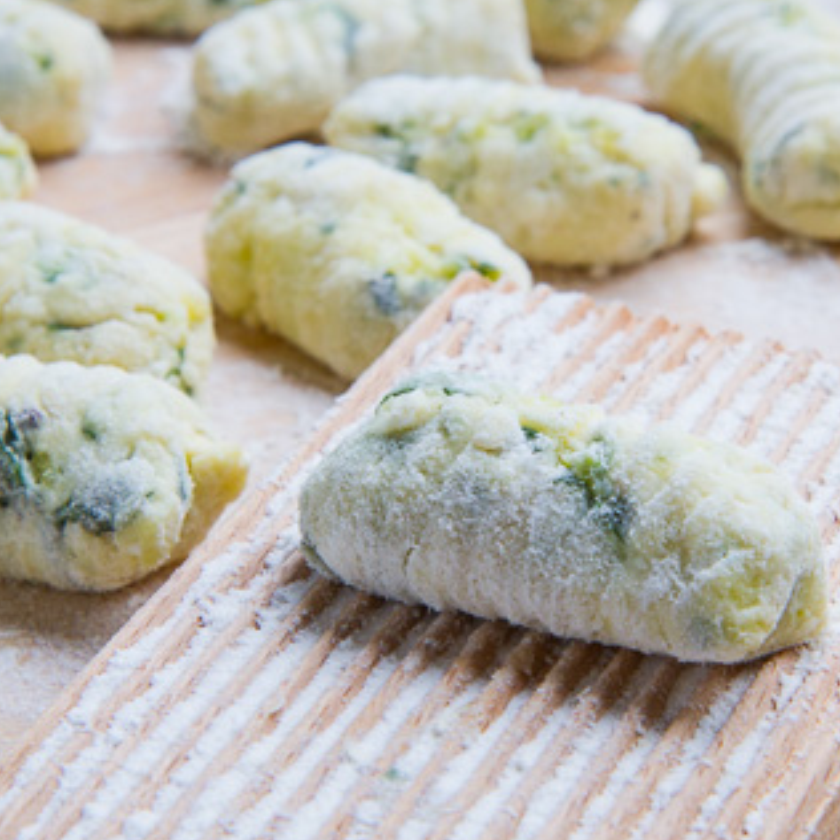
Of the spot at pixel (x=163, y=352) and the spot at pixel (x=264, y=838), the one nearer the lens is the spot at pixel (x=264, y=838).
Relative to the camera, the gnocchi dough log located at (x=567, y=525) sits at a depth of 11.0in.
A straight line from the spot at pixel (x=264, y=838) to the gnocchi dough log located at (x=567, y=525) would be 1.5in long.
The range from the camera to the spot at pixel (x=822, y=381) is 12.5in.
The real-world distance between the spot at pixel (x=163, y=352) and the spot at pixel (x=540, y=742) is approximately 3.0in.
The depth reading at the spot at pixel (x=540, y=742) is 10.8in.
